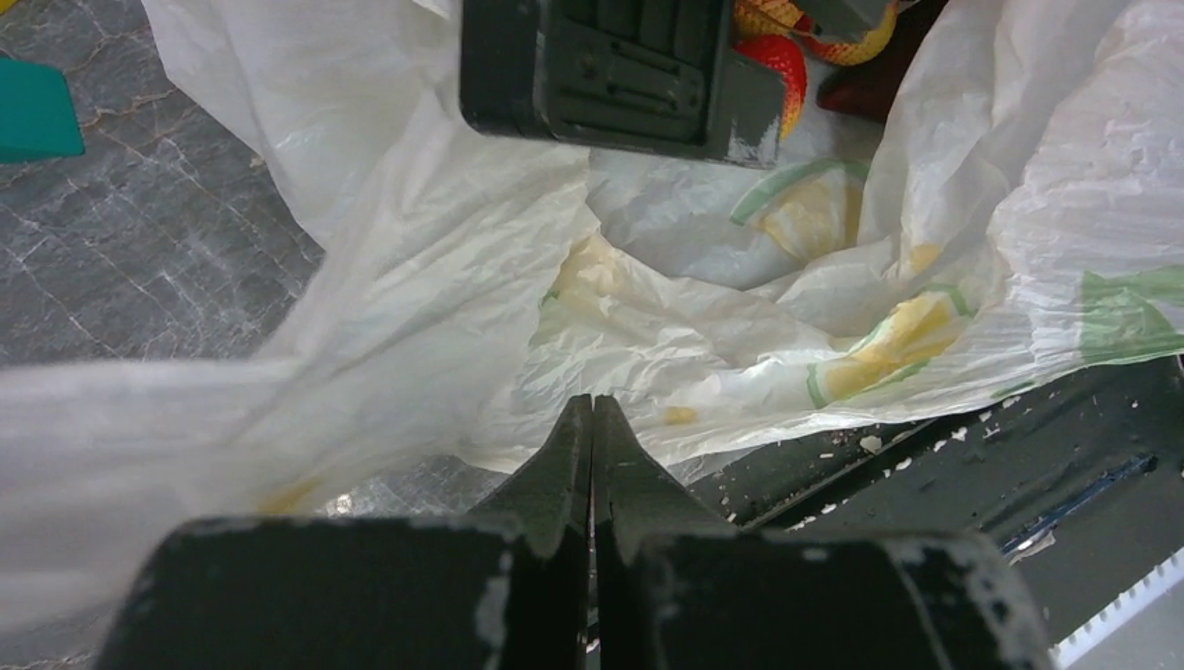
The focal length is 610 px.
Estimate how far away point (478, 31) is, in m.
0.081
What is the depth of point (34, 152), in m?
0.169
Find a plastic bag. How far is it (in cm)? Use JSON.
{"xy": [1000, 278], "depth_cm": 17.2}
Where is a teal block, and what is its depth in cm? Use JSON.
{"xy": [38, 122], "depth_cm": 16.9}
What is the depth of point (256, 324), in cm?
18.9
